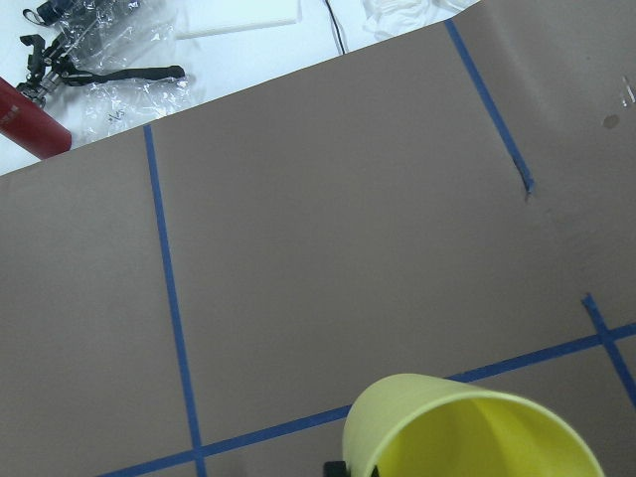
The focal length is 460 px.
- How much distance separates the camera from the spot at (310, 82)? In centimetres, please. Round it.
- roughly 57 centimetres
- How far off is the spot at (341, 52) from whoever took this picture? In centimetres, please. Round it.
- roughly 70 centimetres
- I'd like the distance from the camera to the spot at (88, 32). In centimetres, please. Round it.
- roughly 77 centimetres
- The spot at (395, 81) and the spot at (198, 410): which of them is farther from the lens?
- the spot at (395, 81)
